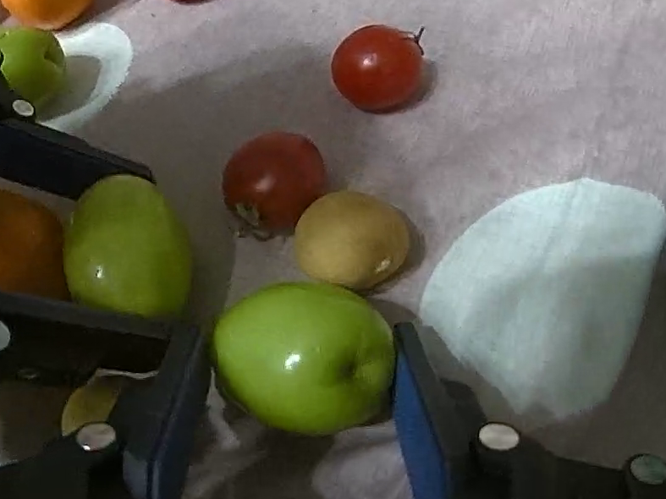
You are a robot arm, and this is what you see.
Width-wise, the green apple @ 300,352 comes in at 1.5 inches.
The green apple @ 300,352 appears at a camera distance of 3.9 inches.
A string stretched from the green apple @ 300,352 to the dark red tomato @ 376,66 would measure 3.7 inches.
